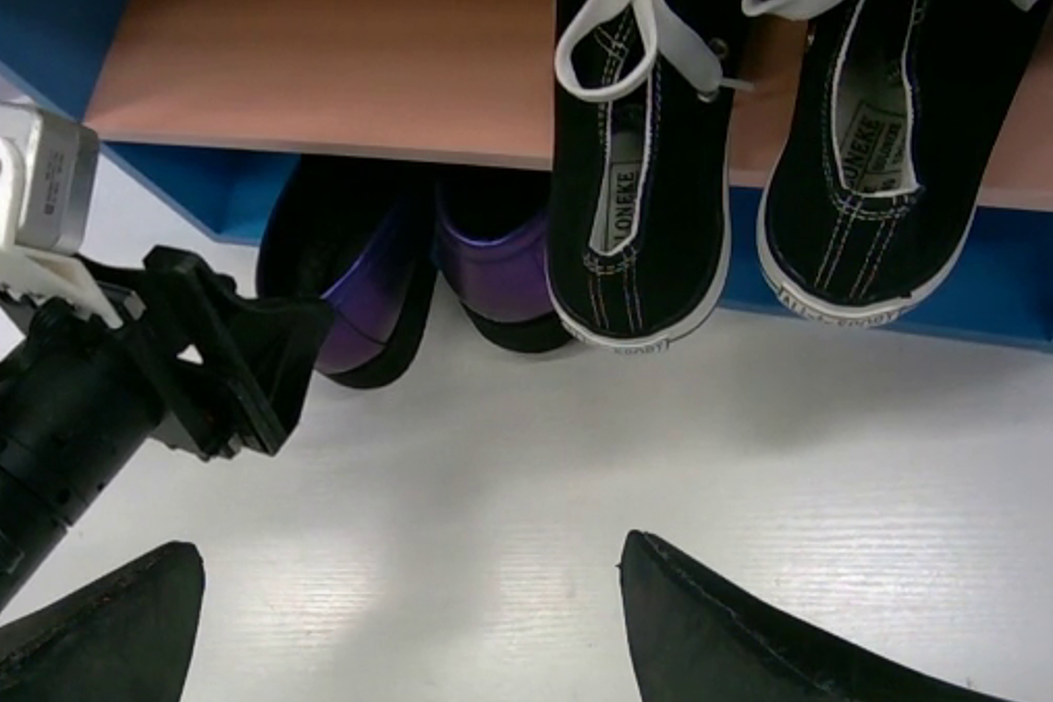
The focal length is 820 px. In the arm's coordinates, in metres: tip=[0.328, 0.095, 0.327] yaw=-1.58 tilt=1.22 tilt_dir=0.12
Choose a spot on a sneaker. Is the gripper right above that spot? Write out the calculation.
Sneaker: pixel (653, 28)
Going straight down, the gripper lands at: (633, 661)
Offset right in the picture ≈ 0.051 m
Offset up in the picture ≈ 0.164 m
Picture right, in the arm's axes = (cos(yaw), sin(yaw)) = (cos(-1.58), sin(-1.58)) = (-0.009, -1.000)
Picture up, in the arm's axes = (-sin(yaw), cos(yaw)) = (1.000, -0.009)
Move = offset right * picture right + offset up * picture up = 0.051 * (-0.009, -1.000) + 0.164 * (1.000, -0.009) = (0.164, -0.052) m
New position = tip + move = (0.328, 0.095) + (0.164, -0.052) = (0.492, 0.043) m
Distance to move = sqrt(0.164^2 + (-0.052)^2) = 0.172 m
Lined up (within 0.02 m)? 0.172 >= 0.02, so no
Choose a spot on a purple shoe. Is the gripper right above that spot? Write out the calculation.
Purple shoe: pixel (347, 235)
Going straight down, the gripper lands at: (633, 661)
Offset right in the picture ≈ -0.115 m
Offset up in the picture ≈ 0.213 m
Picture right, in the arm's axes = (cos(yaw), sin(yaw)) = (cos(-1.58), sin(-1.58)) = (-0.009, -1.000)
Picture up, in the arm's axes = (-sin(yaw), cos(yaw)) = (1.000, -0.009)
Move = offset right * picture right + offset up * picture up = -0.115 * (-0.009, -1.000) + 0.213 * (1.000, -0.009) = (0.214, 0.113) m
New position = tip + move = (0.328, 0.095) + (0.214, 0.113) = (0.542, 0.208) m
Distance to move = sqrt(0.214^2 + 0.113^2) = 0.242 m
Lined up (within 0.02 m)? 0.242 >= 0.02, so no
